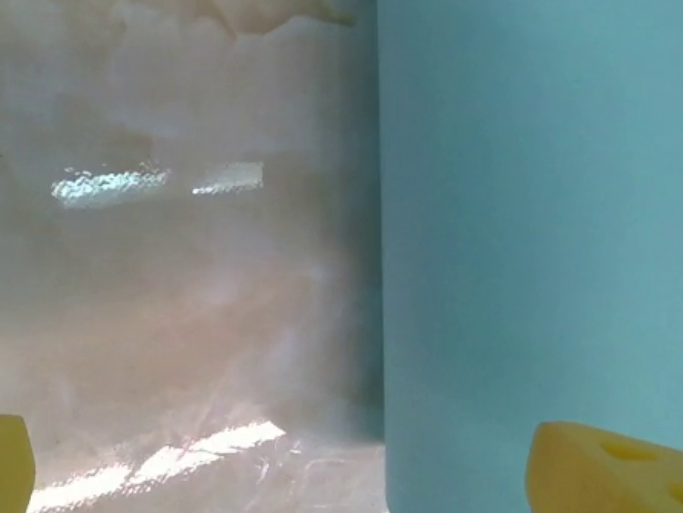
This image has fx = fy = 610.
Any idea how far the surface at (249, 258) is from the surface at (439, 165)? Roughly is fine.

Just about 2 in.

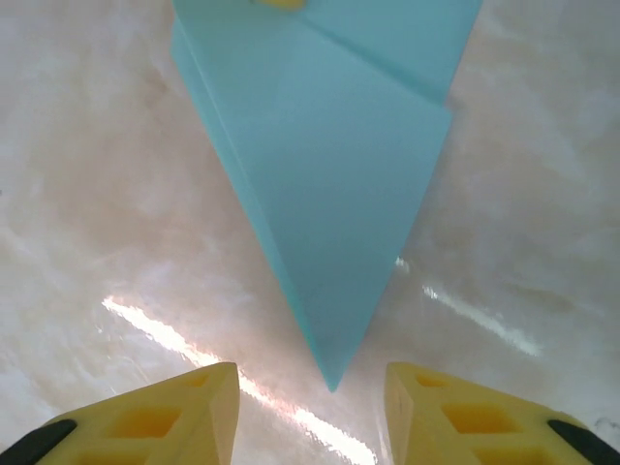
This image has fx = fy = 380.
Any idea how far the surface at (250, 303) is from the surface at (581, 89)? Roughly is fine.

Just about 5 in.

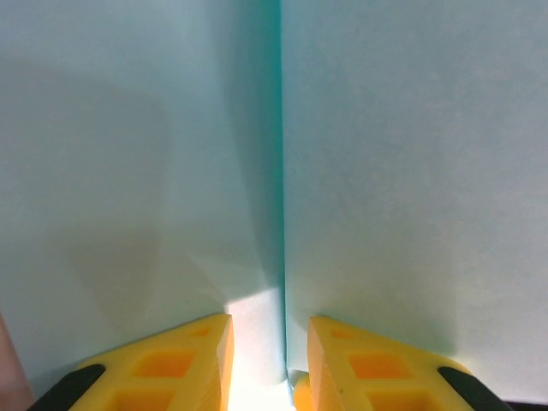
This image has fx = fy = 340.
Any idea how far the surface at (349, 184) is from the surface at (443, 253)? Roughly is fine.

Just about 1 in.

